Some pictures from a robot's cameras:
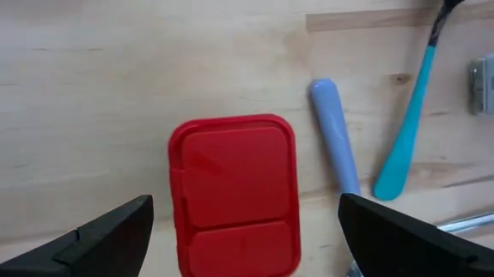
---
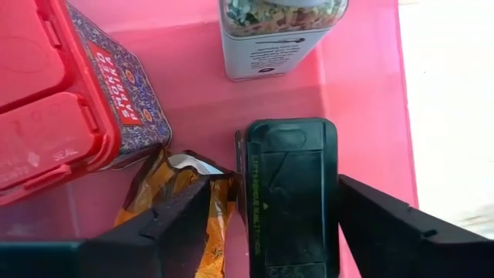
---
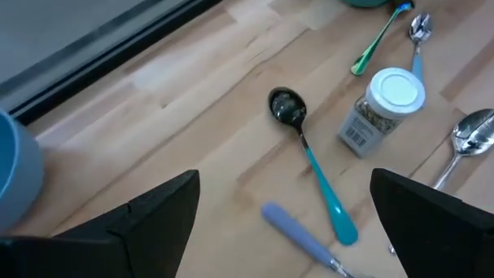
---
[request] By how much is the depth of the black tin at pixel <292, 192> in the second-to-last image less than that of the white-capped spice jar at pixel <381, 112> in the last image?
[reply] 140 millimeters
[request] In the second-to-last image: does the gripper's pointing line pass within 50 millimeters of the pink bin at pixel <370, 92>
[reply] No
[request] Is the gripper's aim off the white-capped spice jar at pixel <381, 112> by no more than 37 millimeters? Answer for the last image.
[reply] No
